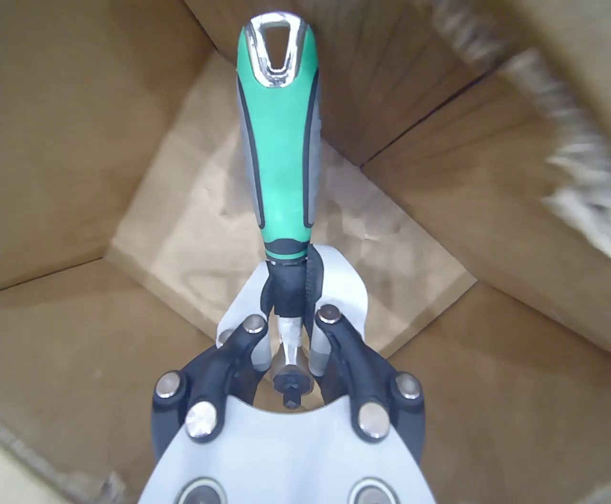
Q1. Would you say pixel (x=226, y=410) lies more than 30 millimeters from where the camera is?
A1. yep

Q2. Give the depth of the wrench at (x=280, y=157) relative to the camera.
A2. approx. 86 millimeters

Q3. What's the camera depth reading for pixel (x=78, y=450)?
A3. approx. 126 millimeters

